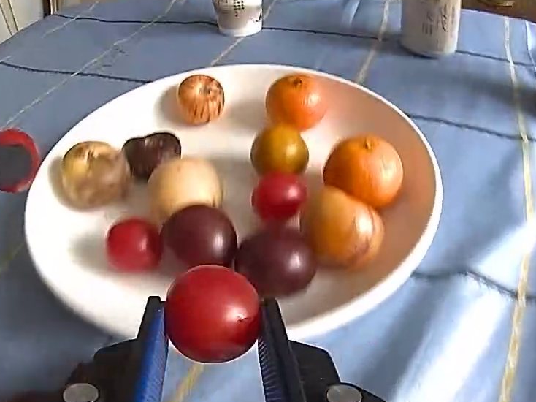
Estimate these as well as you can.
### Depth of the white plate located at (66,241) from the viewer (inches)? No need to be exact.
The camera sees the white plate located at (66,241) at a depth of 10 inches.

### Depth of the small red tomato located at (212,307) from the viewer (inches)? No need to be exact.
The camera sees the small red tomato located at (212,307) at a depth of 4 inches.

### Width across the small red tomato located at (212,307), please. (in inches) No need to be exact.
The breadth of the small red tomato located at (212,307) is about 1 inch.

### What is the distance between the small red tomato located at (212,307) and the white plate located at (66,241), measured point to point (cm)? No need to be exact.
The white plate located at (66,241) lies at a distance from the small red tomato located at (212,307) of about 17 centimetres.

